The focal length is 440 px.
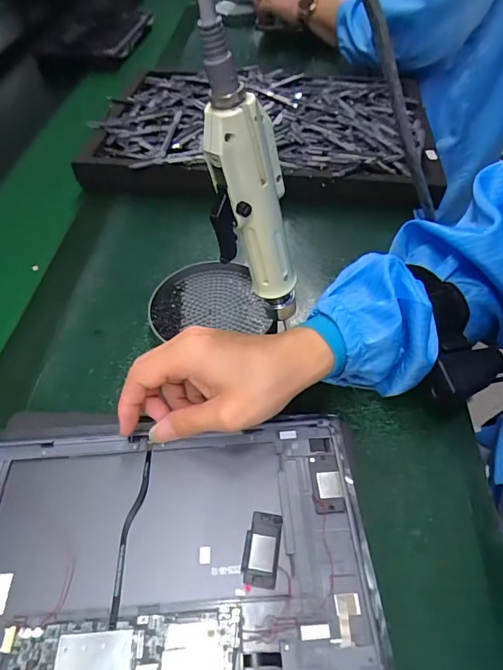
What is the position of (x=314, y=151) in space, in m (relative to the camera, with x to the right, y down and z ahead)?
(0.074, -0.216, 0.520)

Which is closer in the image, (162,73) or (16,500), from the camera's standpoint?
(16,500)

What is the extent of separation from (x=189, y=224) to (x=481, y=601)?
1.383ft

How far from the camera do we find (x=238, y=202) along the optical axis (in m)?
0.27

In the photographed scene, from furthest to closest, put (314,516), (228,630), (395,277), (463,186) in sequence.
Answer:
(463,186), (395,277), (314,516), (228,630)

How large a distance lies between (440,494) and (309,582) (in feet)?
0.37

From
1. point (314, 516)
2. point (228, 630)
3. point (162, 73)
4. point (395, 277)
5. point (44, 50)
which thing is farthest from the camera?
point (44, 50)

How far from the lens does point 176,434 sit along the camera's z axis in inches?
11.57

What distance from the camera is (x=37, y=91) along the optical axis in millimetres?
843

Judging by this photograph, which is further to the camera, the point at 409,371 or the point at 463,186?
the point at 463,186

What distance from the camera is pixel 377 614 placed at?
0.24 meters

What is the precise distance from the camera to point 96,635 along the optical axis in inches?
9.14

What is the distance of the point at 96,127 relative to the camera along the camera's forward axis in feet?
1.85

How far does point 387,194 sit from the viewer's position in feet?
1.65

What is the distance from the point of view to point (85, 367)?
0.38 meters

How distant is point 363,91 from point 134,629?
2.196 feet

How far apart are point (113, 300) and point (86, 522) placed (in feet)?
0.71

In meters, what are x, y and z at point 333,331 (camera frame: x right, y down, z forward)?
(0.056, -0.003, 0.301)

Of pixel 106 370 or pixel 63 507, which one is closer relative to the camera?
pixel 63 507

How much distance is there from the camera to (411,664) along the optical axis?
24.8 centimetres

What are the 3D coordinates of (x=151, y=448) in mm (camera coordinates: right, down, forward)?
(-68, 78, 303)

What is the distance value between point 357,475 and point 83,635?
19.0 cm

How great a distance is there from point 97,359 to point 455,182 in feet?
2.52
